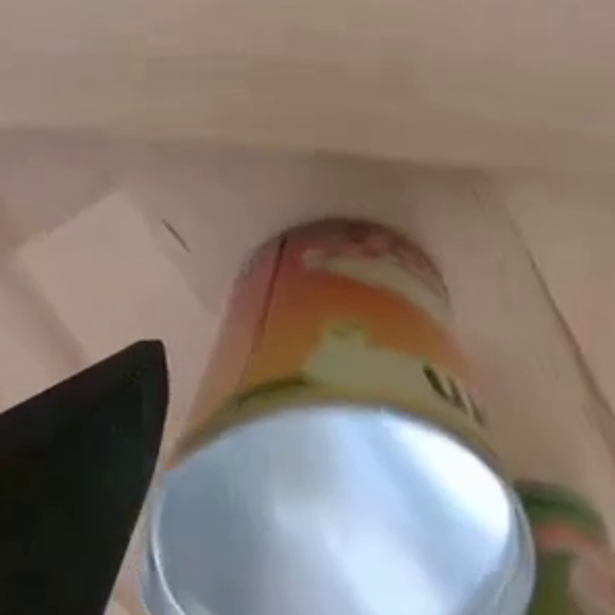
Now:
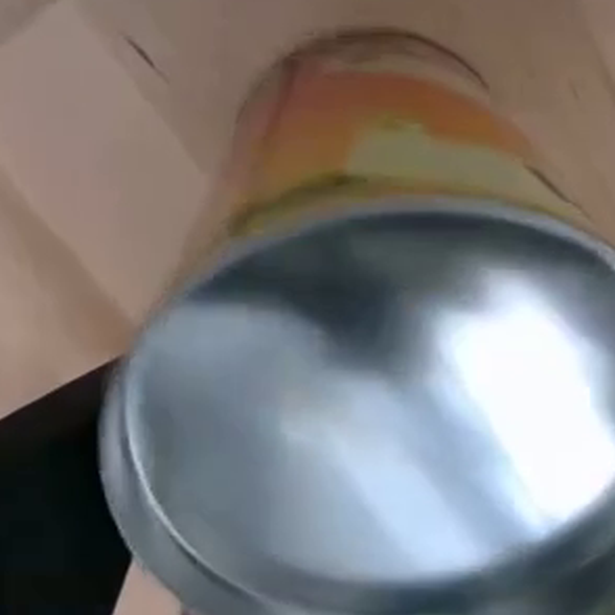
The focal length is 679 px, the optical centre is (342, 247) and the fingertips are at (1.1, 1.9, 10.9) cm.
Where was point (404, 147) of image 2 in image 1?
[348, 355]
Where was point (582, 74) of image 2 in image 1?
[509, 256]
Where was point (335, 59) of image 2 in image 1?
[318, 249]
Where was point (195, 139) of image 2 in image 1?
[204, 289]
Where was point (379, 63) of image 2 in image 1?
[347, 263]
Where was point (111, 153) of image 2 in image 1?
[141, 301]
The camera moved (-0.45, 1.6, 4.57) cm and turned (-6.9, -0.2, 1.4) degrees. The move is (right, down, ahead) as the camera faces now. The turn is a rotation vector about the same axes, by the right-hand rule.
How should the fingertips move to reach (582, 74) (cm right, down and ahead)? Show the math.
Match in image 1: (509, 256)
Lens distortion: small
Corrected for the turn = (509, 256) rotated by (6.9, 0.2, -1.4) degrees = (512, 170)
Parallax in y = 170 - 74 = 96 px
Pixels from centre = 170 - 247 = -77 px
Depth = (focal length * move down - pixels from centre * move ahead) / parallax = (679 * 1.6 - (-77) * 4.57) / 96 = (1086.4 - (-351.89)) / 96 = 1438.29 / 96 = 15.0 cm
Right of the camera = (x - centre x) * depth / focal length = (582 - 342) * 15.0 / 679 = 5.3 cm
Down from the camera = (y - centre y) * depth / focal length = (74 - 247) * 15.0 / 679 = -3.8 cm
Offset = (right, down, depth) - fingertips = (5.3, -3.8, 15.0) - (1.1, 1.9, 10.9) = (4.2, -5.7, 4.1) cm
Is that point where the fingertips would close? no
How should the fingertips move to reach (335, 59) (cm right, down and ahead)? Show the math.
Match in image 1: (318, 249)
Lens distortion: small
Corrected for the turn = (318, 249) rotated by (6.9, 0.2, -1.4) degrees = (319, 167)
Parallax in y = 167 - 59 = 108 px
Pixels from centre = 167 - 247 = -80 px
Depth = (focal length * move down - pixels from centre * move ahead) / parallax = (679 * 1.6 - (-80) * 4.57) / 108 = (1086.4 - (-365.6)) / 108 = 1452 / 108 = 13.4 cm
Right of the camera = (x - centre x) * depth / focal length = (335 - 342) * 13.4 / 679 = -0.1 cm
Down from the camera = (y - centre y) * depth / focal length = (59 - 247) * 13.4 / 679 = -3.7 cm
Offset = (right, down, depth) - fingertips = (-0.1, -3.7, 13.4) - (1.1, 1.9, 10.9) = (-1.2, -5.6, 2.5) cm
Is that point where the fingertips would close? no
